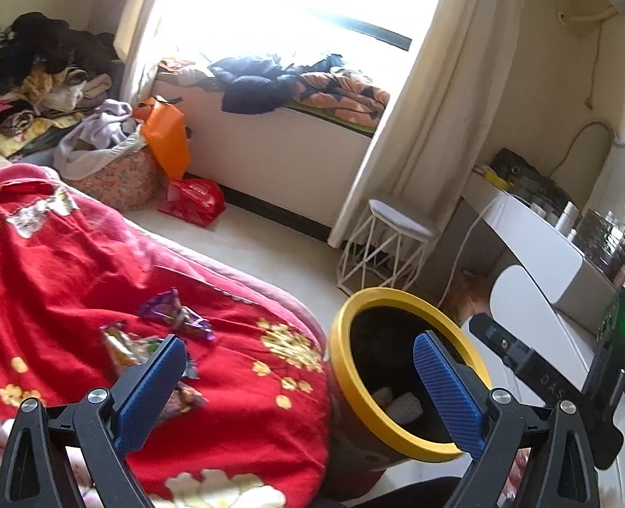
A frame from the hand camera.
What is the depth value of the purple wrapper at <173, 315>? 25 cm
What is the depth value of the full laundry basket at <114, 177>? 102 cm
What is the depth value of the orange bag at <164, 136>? 113 cm
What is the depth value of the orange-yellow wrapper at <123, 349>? 18 cm
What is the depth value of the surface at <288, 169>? 142 cm
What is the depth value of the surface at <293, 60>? 126 cm
